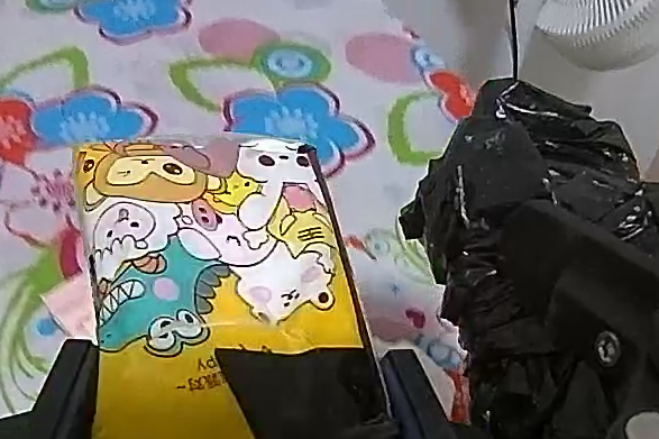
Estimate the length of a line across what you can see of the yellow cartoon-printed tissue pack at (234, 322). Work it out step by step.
Actual size ≈ 4.3 cm
Edges: (96, 330), (361, 316)
Size in pixels = sqrt((361 - 96)^2 + (330 - 316)^2) = 265 px
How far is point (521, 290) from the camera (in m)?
0.112
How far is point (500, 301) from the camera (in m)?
0.115
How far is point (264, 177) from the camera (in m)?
0.133
